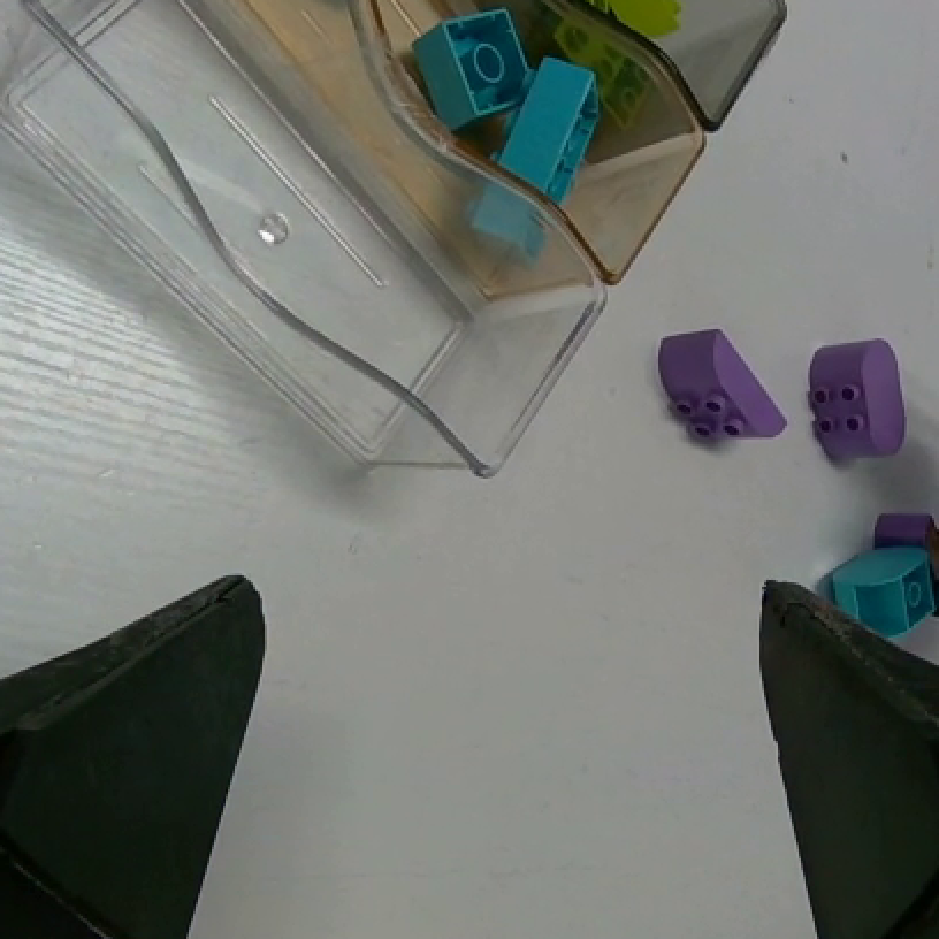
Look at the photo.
Hooking the orange tray at (652,189) and towing it rightward across the picture would take it which way, toward the centre or away from the centre? Away from the centre.
To set a sponge in the opposite half of the image from the part of the orange tray at (652,189), should the robot put it in the left or right half? Left.
